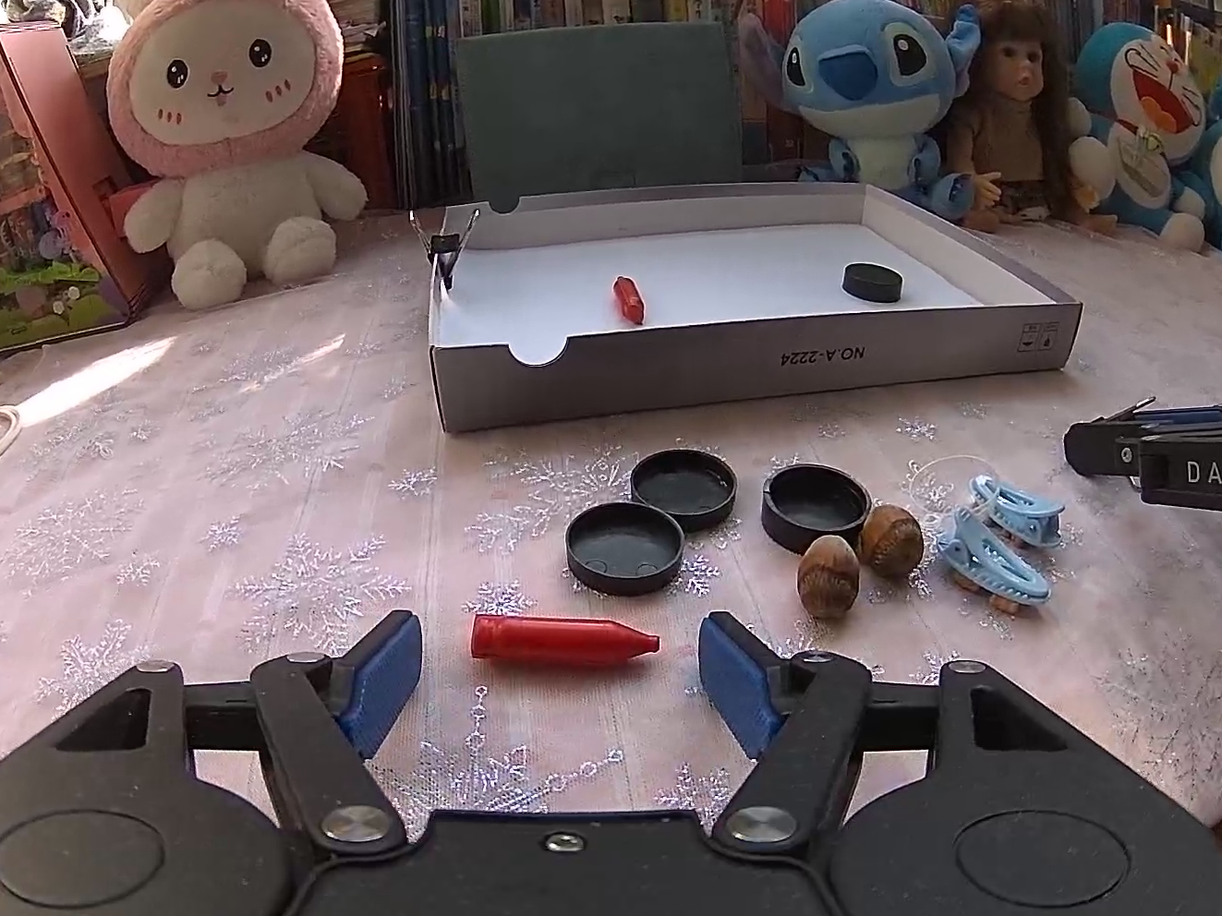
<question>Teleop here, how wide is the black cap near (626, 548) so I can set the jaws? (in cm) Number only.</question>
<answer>3.4</answer>
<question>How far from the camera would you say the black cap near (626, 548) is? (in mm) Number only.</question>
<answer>197</answer>
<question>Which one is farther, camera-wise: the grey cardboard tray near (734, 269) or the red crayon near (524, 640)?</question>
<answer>grey cardboard tray</answer>
